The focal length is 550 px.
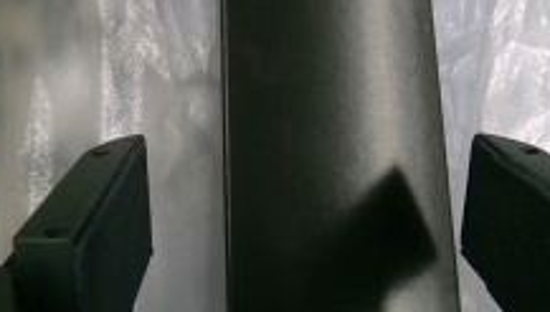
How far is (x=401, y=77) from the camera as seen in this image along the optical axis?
0.395ft

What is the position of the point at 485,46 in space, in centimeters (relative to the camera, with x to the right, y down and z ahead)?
(6.3, -3.3, 16.6)

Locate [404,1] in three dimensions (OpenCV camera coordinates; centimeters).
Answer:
(2.9, -3.5, 12.4)

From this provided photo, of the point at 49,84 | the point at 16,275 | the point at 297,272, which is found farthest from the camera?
the point at 49,84

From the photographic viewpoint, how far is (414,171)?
9.5 cm

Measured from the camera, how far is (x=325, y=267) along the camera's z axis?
0.089 m

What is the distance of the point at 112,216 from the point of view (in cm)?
7.8

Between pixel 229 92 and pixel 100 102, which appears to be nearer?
pixel 229 92

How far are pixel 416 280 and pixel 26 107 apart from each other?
95 millimetres

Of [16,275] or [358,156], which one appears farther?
[358,156]

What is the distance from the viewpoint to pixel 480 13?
0.168 meters

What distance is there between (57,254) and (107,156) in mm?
27

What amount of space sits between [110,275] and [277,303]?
0.026m

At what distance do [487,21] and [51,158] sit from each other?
13.0 centimetres

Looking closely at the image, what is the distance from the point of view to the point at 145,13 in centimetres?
15.2

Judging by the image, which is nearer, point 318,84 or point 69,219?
point 69,219

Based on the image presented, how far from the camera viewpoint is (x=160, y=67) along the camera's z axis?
152 millimetres

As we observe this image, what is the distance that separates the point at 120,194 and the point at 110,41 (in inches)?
3.16

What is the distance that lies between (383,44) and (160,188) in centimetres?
6.7

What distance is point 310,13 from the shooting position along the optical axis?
4.36 inches

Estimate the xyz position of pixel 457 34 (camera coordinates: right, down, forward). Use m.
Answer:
(0.055, -0.037, 0.168)

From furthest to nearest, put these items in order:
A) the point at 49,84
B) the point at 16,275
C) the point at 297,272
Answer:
1. the point at 49,84
2. the point at 297,272
3. the point at 16,275

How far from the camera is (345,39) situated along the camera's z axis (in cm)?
10.7
